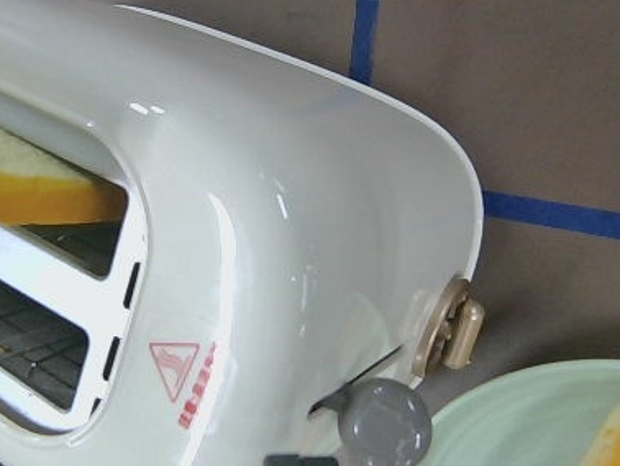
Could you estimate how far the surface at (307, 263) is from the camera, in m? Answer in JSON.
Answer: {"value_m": 0.174}
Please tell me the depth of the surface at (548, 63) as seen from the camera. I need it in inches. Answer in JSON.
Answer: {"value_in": 11.6}
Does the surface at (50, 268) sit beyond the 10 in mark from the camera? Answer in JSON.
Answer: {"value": false}
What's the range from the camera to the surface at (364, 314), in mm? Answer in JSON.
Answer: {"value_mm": 201}
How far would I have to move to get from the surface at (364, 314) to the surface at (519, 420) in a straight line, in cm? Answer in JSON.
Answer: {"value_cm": 14.7}
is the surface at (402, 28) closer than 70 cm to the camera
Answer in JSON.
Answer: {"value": true}
